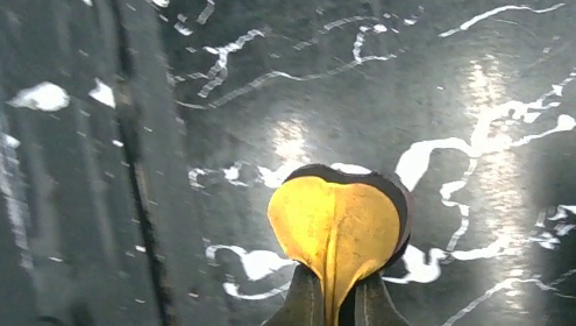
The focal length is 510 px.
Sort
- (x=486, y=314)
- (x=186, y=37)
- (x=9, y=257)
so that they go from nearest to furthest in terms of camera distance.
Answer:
(x=486, y=314)
(x=186, y=37)
(x=9, y=257)

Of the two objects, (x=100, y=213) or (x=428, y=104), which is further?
(x=100, y=213)

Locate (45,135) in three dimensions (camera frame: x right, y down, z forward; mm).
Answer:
(-122, -13, 276)

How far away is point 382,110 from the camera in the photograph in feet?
0.766

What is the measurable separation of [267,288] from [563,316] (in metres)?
0.141

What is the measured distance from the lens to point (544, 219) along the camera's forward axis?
216 millimetres

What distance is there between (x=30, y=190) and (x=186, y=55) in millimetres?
109

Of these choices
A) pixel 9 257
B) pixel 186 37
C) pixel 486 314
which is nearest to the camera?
pixel 486 314

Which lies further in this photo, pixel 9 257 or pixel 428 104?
pixel 9 257

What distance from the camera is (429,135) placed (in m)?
0.228

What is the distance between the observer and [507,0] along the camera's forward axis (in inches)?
8.68

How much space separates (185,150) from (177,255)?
0.053 metres

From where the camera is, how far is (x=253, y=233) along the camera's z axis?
0.248 meters

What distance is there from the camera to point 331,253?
12.2 cm

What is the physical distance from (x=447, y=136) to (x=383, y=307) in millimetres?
140

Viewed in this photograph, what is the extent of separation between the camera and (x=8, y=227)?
0.278 metres

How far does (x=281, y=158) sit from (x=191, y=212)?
53 mm

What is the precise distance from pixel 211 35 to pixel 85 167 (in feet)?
0.307

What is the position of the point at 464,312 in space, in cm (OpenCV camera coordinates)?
(8.3, 7.0, 22.4)

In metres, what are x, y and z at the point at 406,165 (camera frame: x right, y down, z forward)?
(0.055, 0.001, 0.231)

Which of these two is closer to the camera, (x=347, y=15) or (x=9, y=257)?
(x=347, y=15)

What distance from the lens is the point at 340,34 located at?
0.238 m

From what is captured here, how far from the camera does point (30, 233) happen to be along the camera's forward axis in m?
0.277
